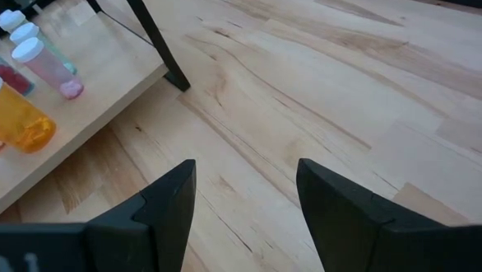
(1) How far must the jaws travel forward to reach the level of the white bottle cap near (x=26, y=50)?
Solution: 0.148 m.
(2) In the eye-in-hand camera, how far vertically is the pale round cap near (x=26, y=31) from the gripper's approach line?
Solution: Up by 0.049 m.
(3) Tell me the distance between the camera and the pale round cap near (x=26, y=31).
Solution: 0.259 m.
(4) Does pointing the jaws straight at the white bottle cap near (x=26, y=50) require an upward or a downward shift in the gripper camera image?
Solution: Up.
